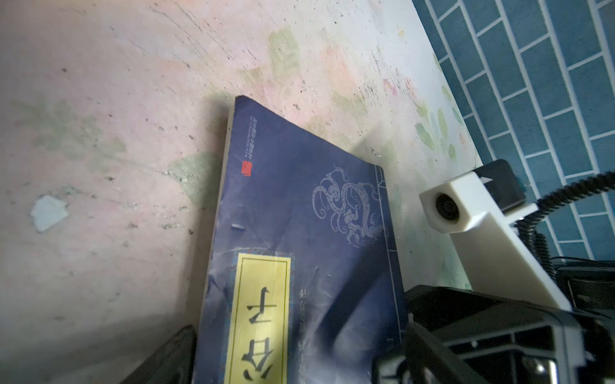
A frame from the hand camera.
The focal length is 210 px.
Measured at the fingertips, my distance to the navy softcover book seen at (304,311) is 0.024 m.
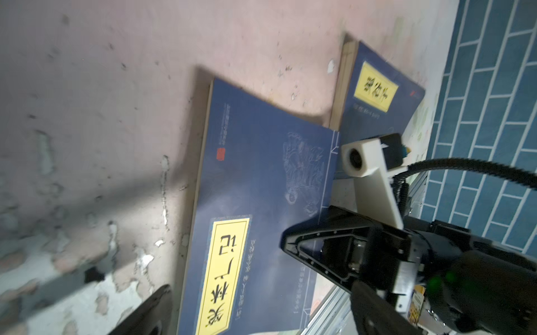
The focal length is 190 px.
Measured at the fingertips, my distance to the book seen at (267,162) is 0.079 m.
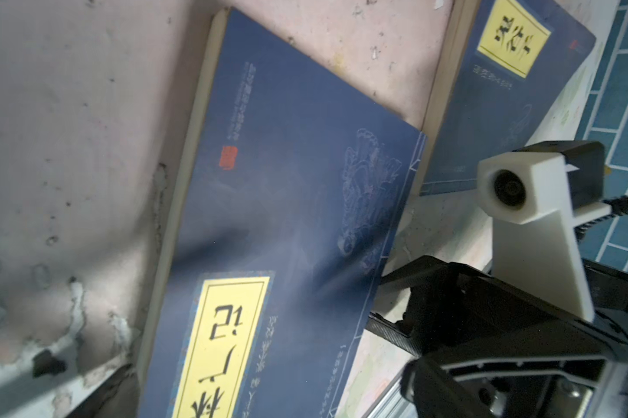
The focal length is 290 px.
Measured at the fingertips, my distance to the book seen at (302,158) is 0.073 m.
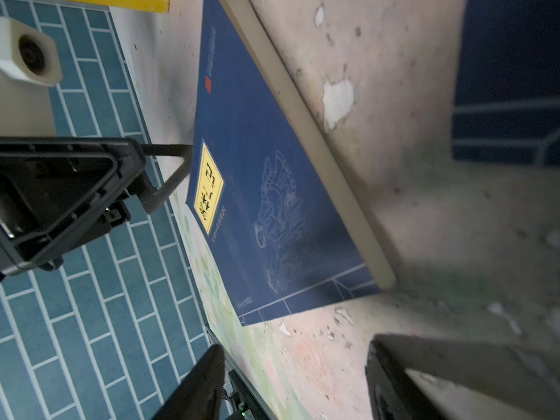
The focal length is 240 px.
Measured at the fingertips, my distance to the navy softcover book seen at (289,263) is 0.037 m.
